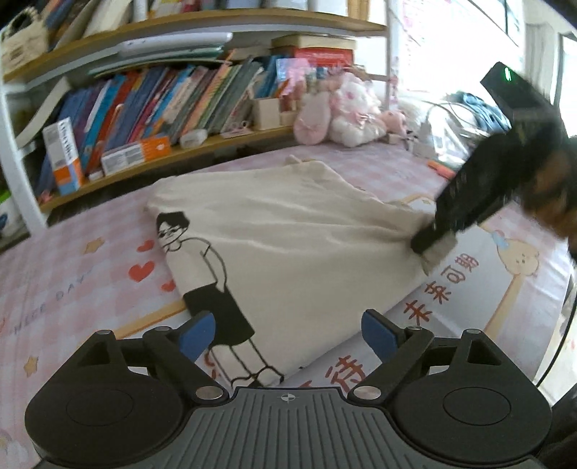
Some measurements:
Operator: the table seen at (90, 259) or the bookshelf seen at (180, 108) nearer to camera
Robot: The table is closer to the camera.
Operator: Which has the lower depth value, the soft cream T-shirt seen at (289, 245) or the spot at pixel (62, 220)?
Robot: The soft cream T-shirt seen at (289, 245) is nearer.
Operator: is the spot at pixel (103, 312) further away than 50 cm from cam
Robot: Nope.
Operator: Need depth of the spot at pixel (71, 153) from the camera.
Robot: The camera is 37 cm from the spot at pixel (71, 153).
